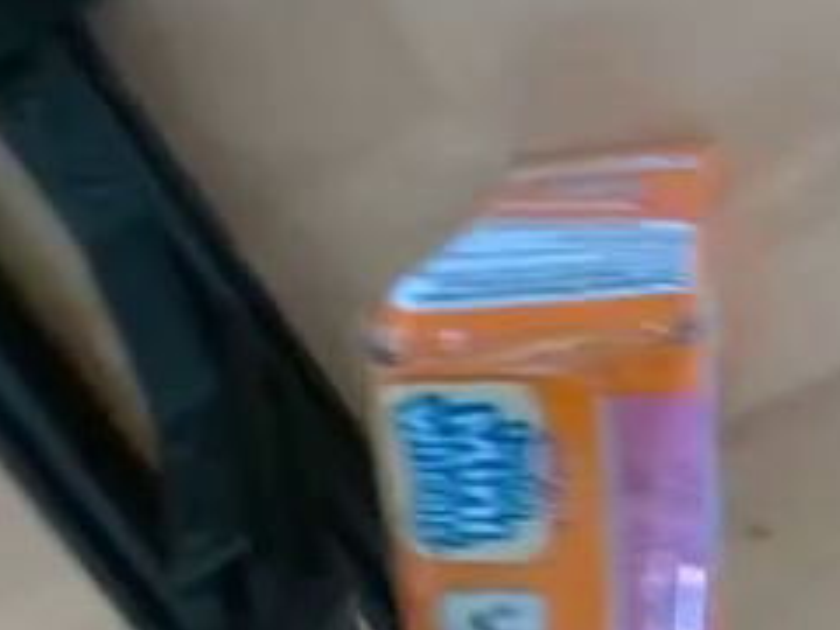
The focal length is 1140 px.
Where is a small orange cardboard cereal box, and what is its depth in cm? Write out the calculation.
Location: (547, 323)
Endpoints: (382, 474), (714, 476)
Size in the image = √((714 − 382)² + (476 − 474)²) = 332 px
Actual size ≈ 3.9 cm
Distance = focal length × actual size / size in the image = 1140 × 3.9 / 332 = 13.4 cm
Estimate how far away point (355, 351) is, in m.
0.264
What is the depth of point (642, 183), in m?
0.202
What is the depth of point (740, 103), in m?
0.232
